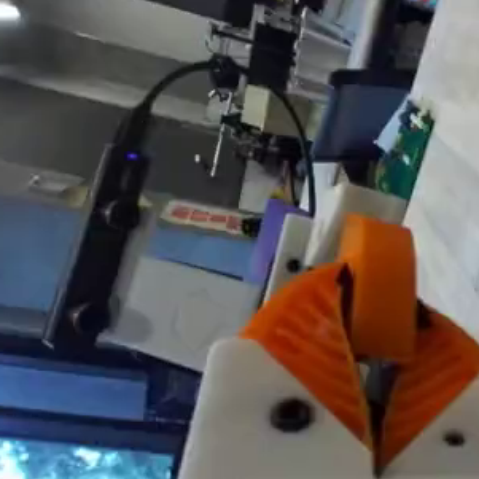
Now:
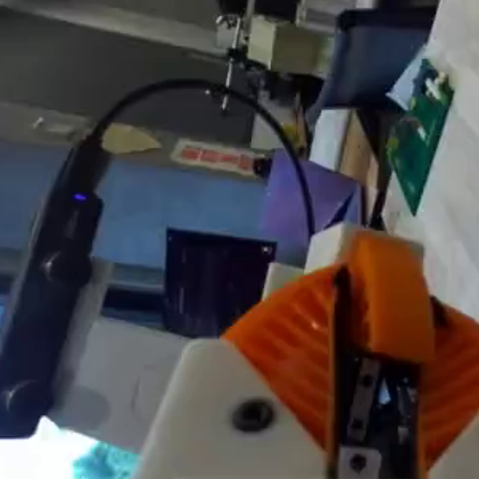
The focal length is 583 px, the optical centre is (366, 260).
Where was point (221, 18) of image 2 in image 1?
[214, 92]
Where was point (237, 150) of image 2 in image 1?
[226, 211]
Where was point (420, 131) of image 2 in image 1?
[405, 158]
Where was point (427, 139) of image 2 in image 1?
[410, 163]
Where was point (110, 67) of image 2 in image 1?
[103, 135]
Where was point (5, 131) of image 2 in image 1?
[1, 186]
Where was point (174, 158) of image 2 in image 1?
[164, 217]
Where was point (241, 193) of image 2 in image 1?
[229, 250]
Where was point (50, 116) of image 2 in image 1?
[45, 175]
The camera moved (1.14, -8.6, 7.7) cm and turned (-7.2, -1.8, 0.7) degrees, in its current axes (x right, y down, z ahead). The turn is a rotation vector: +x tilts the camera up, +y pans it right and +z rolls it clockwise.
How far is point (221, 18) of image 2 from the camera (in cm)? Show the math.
Match in image 1: (214, 92)
Lens distortion: small
Without the rotation = (214, 92) rotated by (7.2, 1.8, -0.7) degrees = (224, 13)
Parallax in y = 13 - 18 = -5 px, too small to triangulate
Depth by eye ≈ 668.1 cm
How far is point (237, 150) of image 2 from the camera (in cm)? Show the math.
Match in image 1: (226, 211)
Lens distortion: small
Without the rotation = (226, 211) rotated by (7.2, 1.8, -0.7) degrees = (242, 138)
Parallax in y = 138 - 150 = -12 px
Pixels from centre = 138 - 260 = -122 px
Depth = (focal length * move down - pixels from centre * move ahead) / parallax = (583 * (-8.6) - (-122) * 7.7) / (-12) = (-5013.8 - (-939.4)) / (-12) = -4074.4 / (-12) = 339.5 cm
